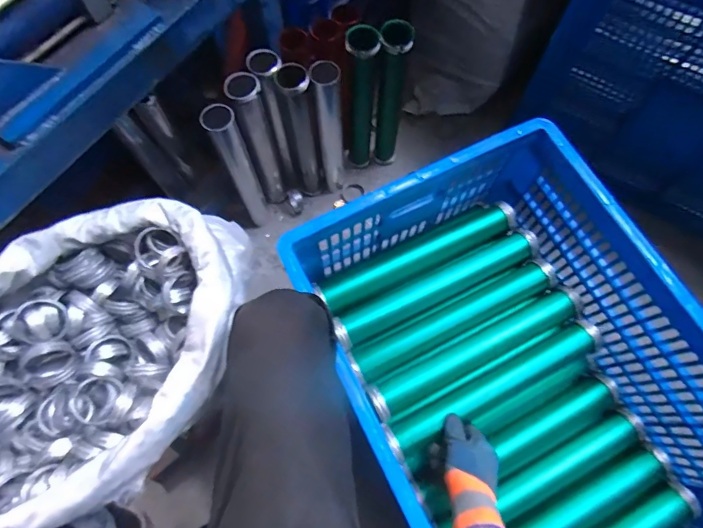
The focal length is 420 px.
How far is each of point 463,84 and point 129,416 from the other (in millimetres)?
1015

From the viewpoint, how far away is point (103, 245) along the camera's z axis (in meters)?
0.560

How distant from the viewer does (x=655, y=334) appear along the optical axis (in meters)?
0.602

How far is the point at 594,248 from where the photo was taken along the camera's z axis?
64.0 cm

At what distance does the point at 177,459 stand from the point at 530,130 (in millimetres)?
881

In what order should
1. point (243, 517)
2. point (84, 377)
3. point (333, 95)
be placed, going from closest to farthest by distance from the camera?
point (243, 517), point (84, 377), point (333, 95)

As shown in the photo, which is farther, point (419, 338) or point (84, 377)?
point (419, 338)

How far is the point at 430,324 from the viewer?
662 millimetres

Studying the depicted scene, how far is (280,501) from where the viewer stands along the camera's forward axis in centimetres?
37.7

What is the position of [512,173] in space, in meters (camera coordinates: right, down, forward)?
(0.283, -0.160, 0.739)

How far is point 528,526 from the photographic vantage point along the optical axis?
59.7 centimetres

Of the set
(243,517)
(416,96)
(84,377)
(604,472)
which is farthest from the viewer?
(416,96)

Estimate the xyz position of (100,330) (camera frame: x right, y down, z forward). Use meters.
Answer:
(-0.336, 0.088, 0.561)

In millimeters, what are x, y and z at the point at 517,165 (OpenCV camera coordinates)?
(282, -167, 713)

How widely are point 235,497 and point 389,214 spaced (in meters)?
0.426

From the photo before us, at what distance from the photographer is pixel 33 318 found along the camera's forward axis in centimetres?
54.4

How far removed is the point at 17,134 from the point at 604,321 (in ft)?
2.805

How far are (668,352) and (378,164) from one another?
2.307 ft

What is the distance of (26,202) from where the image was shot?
20.59 inches

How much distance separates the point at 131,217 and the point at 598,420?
2.449 feet

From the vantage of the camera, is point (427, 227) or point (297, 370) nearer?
point (297, 370)

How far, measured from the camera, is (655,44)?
0.727 metres

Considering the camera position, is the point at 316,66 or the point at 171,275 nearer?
the point at 171,275
